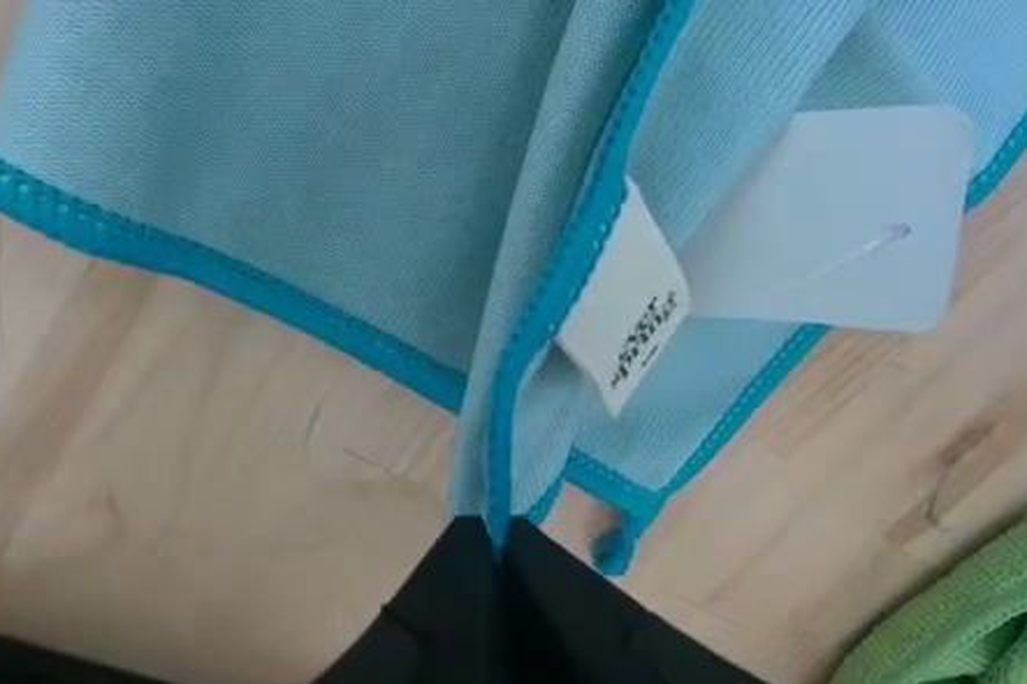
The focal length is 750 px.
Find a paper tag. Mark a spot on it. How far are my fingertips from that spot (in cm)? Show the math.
Where the fingertips would meet: at (493, 556), depth ~ 11.0 cm
Paper tag: at (826, 242), depth ~ 11.5 cm
Forward = object depth - fingertip depth = 11.5 - 11.0 = 0.5 cm
Right of the fingertips ~ 5.2 cm
Down from the fingertips ~ -4.7 cm
Total distance = sqrt(forward**2 + right**2 + down**2) = sqrt(0.5**2 + 5.2**2 + (-4.7)**2) = 7.0 cm
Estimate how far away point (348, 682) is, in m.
0.06
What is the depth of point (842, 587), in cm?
20.5
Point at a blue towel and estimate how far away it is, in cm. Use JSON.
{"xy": [353, 161], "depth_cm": 11.6}
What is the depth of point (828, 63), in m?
0.12
